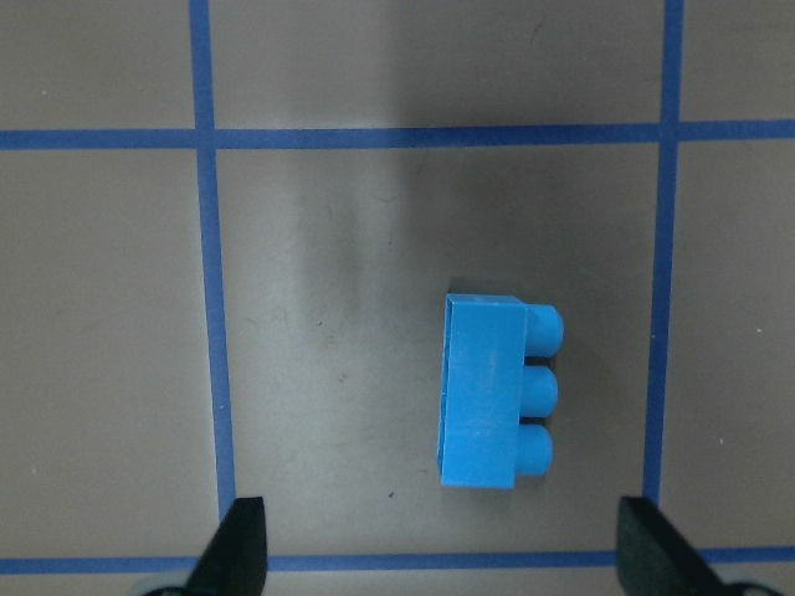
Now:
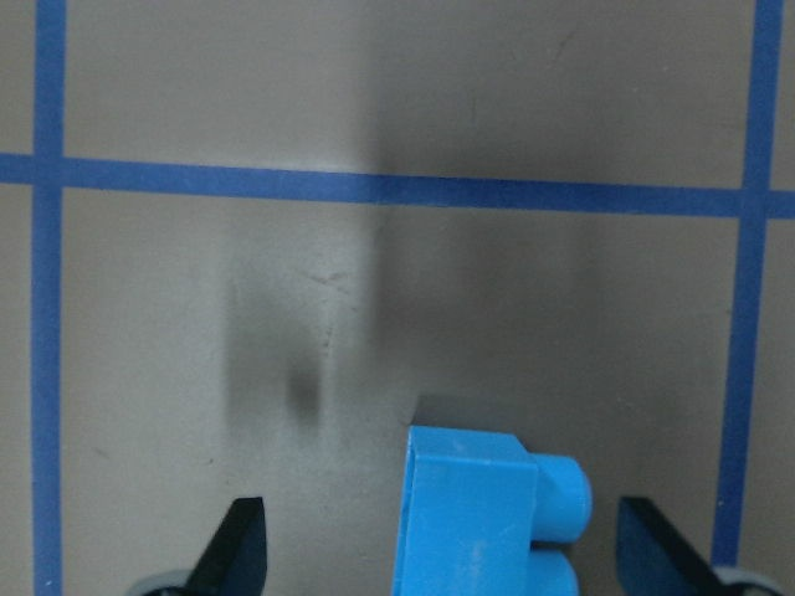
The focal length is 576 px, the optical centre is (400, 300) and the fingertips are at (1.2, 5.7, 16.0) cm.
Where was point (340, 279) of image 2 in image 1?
[397, 200]
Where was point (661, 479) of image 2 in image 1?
[612, 321]
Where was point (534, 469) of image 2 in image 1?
[524, 307]
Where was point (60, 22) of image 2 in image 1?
[206, 39]
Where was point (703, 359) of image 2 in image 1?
[638, 240]
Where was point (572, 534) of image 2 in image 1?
[551, 350]
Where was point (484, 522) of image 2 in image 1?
[495, 340]
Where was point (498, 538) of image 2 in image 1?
[505, 350]
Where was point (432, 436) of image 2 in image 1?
[461, 295]
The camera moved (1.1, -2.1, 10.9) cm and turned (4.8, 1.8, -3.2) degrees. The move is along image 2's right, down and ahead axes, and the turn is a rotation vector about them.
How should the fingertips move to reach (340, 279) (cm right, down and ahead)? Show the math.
Match in image 1: (397, 200)
Lens distortion: small
Without the rotation = (397, 200) rotated by (-4.8, -1.8, 3.2) degrees = (383, 249)
Parallax in x = 383 - 340 = 43 px
Pixels from centre = 383 - 400 = -17 px
Depth = (focal length × move right - pixels from centre × move ahead) / parallax = (576 × 1.1 - (-17) × 10.9) / 43 = (633.6 - (-185.3)) / 43 = 818.9 / 43 = 19.0 cm
Right of the camera = (x - centre x) × depth / focal length = (340 - 400) × 19.0 / 576 = -2.0 cm
Down from the camera = (y - centre y) × depth / focal length = (279 - 300) × 19.0 / 576 = -0.7 cm
Offset = (right, down, depth) - fingertips = (-2.0, -0.7, 19.0) - (1.2, 5.7, 16.0) = (-3.2, -6.4, 3.0) cm
If I closed now, would that point be between the fingertips? no
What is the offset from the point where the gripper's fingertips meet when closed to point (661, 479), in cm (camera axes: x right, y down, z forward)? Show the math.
Match in image 1: (612, 321)
Lens distortion: small
Without the rotation = (612, 321) rotated by (-4.8, -1.8, 3.2) degrees = (590, 380)
Parallax in y = 380 - 479 = -99 px
Pixels from centre = 380 - 300 = 80 px
Depth = (focal length × move down - pixels from centre × move ahead) / parallax = (576 × (-2.1) - 80 × 10.9) / (-99) = (-1209.6 - 872) / (-99) = -2081.6 / (-99) = 21.0 cm
Right of the camera = (x - centre x) × depth / focal length = (661 - 400) × 21.0 / 576 = 9.5 cm
Down from the camera = (y - centre y) × depth / focal length = (479 - 300) × 21.0 / 576 = 6.5 cm
Offset = (right, down, depth) - fingertips = (9.5, 6.5, 21.0) - (1.2, 5.7, 16.0) = (8.3, 0.8, 5.0) cm
If I closed now, would that point be between the fingertips? no
